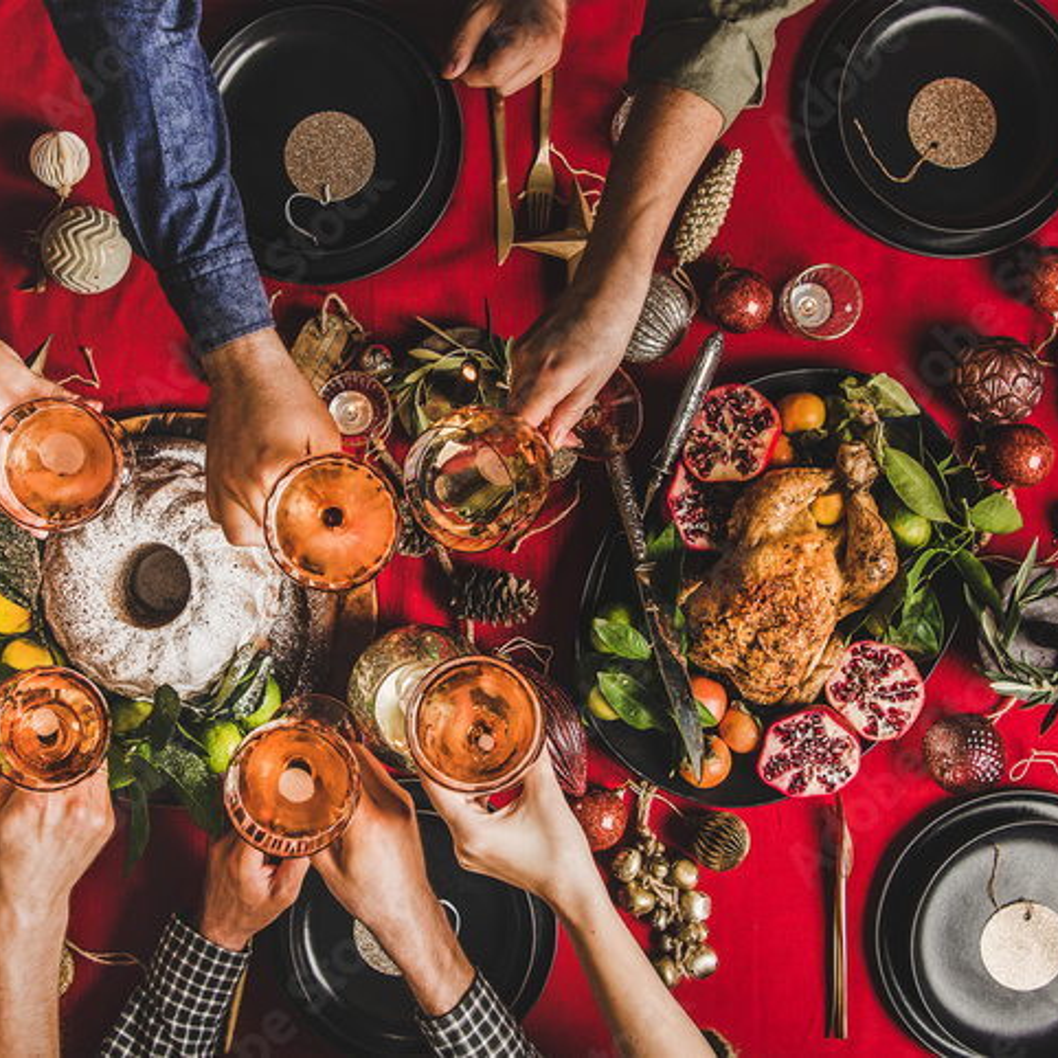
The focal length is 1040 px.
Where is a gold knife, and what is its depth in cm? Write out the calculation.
Location: (501, 174)
Endpoints: (494, 88), (503, 262)
Span in pixels = sqrt((503 - 494)^2 + (262 - 88)^2) = 174 px
Real span ≈ 14.1 cm
Distance from the camera = focal length * real span / span in pixels = 1040 * 14.1 / 174 = 84.3 cm
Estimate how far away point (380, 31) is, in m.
0.826
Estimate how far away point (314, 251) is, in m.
0.827
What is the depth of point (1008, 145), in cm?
85.6
